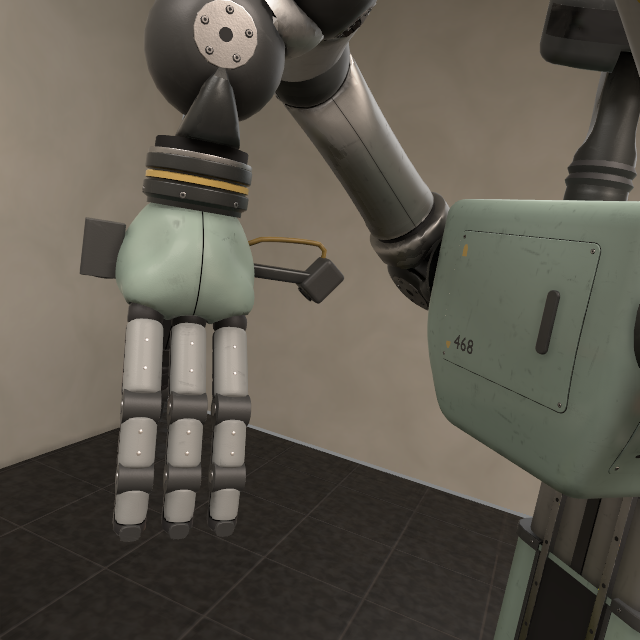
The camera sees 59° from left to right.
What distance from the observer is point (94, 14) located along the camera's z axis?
97.84 inches

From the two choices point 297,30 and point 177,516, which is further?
point 297,30

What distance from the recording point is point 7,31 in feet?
7.034

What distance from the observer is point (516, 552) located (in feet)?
2.607

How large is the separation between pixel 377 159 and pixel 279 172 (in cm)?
291.8

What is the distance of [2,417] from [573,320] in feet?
8.612

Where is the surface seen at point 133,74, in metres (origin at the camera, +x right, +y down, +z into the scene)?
(-0.918, -1.208, 2.768)

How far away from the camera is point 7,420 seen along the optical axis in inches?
99.60

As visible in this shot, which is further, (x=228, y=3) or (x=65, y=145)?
(x=65, y=145)

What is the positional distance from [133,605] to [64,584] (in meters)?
0.252

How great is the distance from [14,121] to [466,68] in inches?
86.79

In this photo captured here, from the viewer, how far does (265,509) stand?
260.6cm

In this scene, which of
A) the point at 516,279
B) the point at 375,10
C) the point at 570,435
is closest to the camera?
the point at 570,435

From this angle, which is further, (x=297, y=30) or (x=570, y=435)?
(x=570, y=435)

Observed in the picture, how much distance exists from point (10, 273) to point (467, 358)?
230.4cm

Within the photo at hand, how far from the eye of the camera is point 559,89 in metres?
2.831

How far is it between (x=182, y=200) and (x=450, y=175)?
296.6cm

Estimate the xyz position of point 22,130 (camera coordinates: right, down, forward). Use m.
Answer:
(-1.211, -0.771, 2.290)

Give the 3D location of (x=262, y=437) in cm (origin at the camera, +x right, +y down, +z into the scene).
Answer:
(-35.6, 72.7, 348.0)

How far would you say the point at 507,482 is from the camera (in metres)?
3.068

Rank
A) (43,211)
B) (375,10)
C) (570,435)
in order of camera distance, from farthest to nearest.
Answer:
(375,10)
(43,211)
(570,435)

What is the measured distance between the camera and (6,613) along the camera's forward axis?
5.603 feet

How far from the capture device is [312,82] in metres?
0.565
